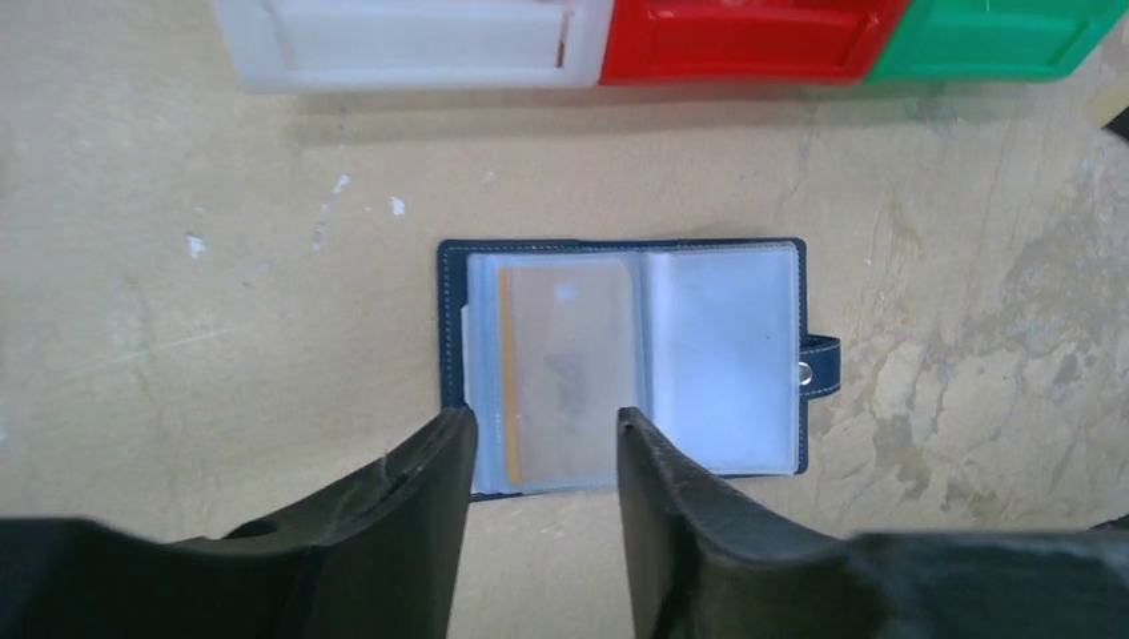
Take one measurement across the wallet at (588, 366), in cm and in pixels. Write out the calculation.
Physical size ≈ 16.4 cm
Edges: (440, 369), (839, 362)
Size in pixels = √((839 - 440)² + (369 - 362)²) = 399 px
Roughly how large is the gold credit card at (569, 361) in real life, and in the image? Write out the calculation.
Physical size ≈ 9.0 cm
Edges: (566, 262), (573, 480)
Size in pixels = √((573 - 566)² + (480 - 262)²) = 218 px
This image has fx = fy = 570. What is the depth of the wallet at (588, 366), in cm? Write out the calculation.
Distance = focal length · physical size / size in pixels = 570 · 16.4 / 399 = 23.4 cm
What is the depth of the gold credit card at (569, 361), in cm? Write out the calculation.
Distance = focal length · physical size / size in pixels = 570 · 9.0 / 218 = 23.5 cm
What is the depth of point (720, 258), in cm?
23.4
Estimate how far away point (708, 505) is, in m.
0.083
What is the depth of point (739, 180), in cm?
26.1
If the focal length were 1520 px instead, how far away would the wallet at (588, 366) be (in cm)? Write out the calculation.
Distance = focal length · physical size / size in pixels = 1520 · 16.4 / 399 = 62.5 cm
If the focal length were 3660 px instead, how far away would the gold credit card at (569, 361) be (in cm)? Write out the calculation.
Distance = focal length · physical size / size in pixels = 3660 · 9.0 / 218 = 151.1 cm
